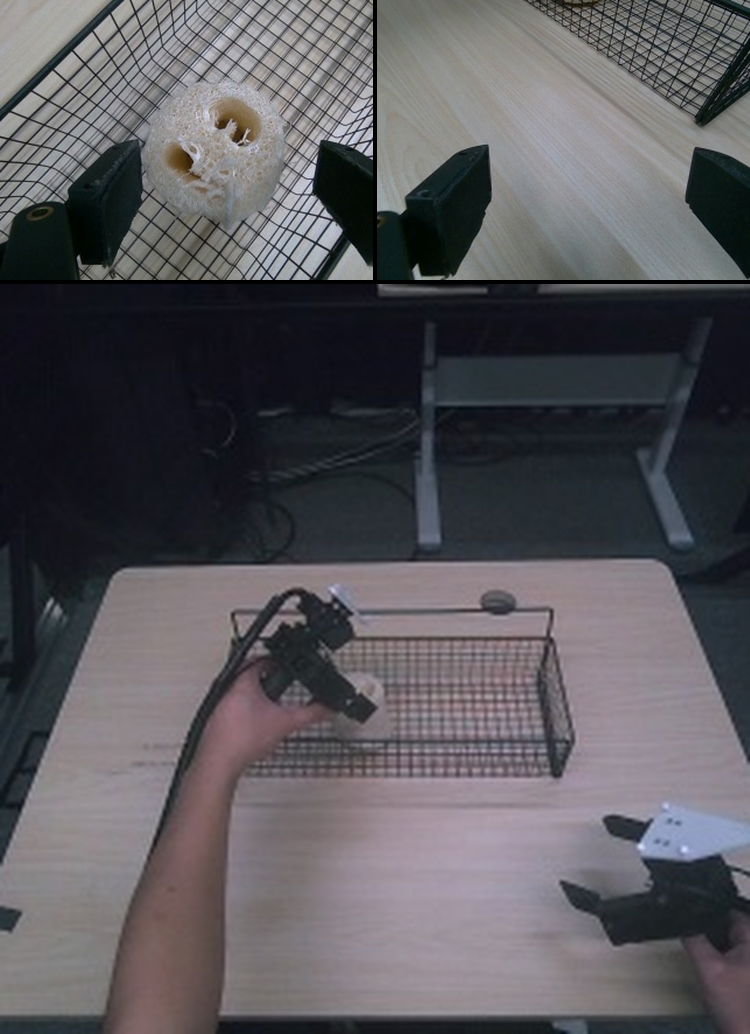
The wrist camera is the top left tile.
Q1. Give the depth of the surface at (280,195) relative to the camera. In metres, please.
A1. 0.179 m.

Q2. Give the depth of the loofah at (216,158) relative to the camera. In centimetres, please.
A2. 10.2 cm.

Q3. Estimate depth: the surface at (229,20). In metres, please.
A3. 0.203 m.

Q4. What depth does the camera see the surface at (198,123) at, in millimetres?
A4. 107 mm.

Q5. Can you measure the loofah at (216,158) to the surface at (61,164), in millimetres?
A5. 132 mm.

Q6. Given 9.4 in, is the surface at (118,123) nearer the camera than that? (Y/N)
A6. Y.

